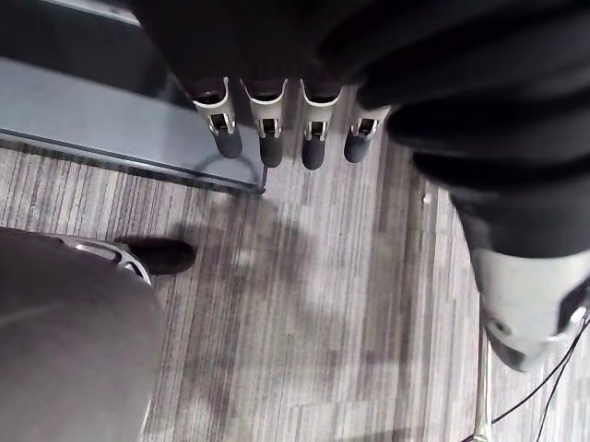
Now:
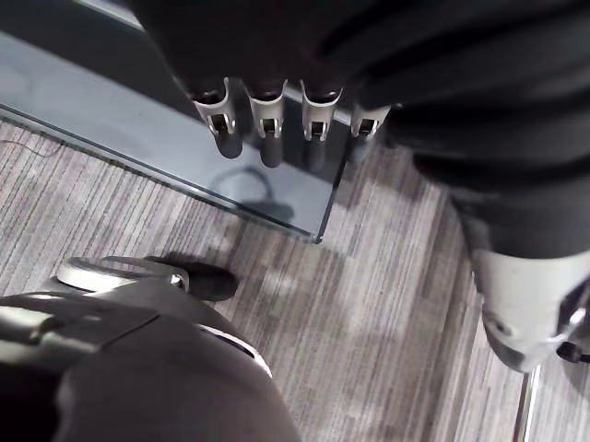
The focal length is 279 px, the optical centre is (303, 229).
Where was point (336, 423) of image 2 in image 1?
[319, 359]
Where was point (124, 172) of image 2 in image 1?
[42, 159]
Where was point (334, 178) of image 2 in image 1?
hidden
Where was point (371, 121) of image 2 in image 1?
on the gripper
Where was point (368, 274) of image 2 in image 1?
[325, 219]
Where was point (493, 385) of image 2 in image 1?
[458, 297]
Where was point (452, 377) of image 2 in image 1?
[418, 297]
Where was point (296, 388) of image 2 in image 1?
[275, 336]
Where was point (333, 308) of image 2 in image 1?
[297, 258]
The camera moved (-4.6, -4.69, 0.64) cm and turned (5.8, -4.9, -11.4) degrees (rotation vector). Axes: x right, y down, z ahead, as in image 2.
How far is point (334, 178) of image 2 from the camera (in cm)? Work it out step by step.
In image 1: hidden, so can't triangulate
Estimated depth ≈ 49.9 cm
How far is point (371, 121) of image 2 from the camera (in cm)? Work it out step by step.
In image 1: it moves with the camera, so can't triangulate
Estimated depth ≈ 12.4 cm
